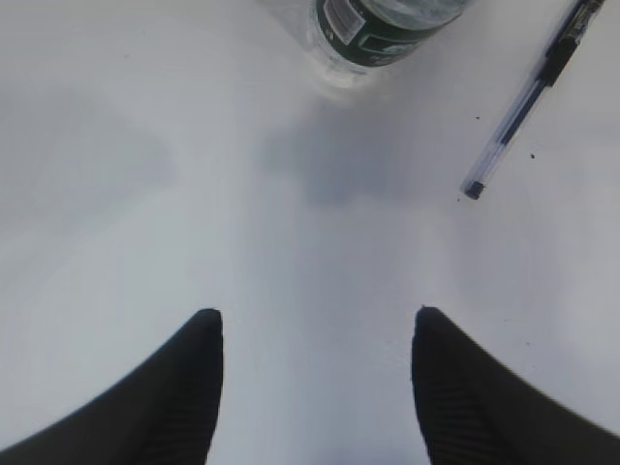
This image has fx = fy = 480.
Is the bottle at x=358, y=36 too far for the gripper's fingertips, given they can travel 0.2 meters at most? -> No
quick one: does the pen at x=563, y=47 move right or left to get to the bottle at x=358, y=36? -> Left
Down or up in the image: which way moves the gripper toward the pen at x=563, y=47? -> Up
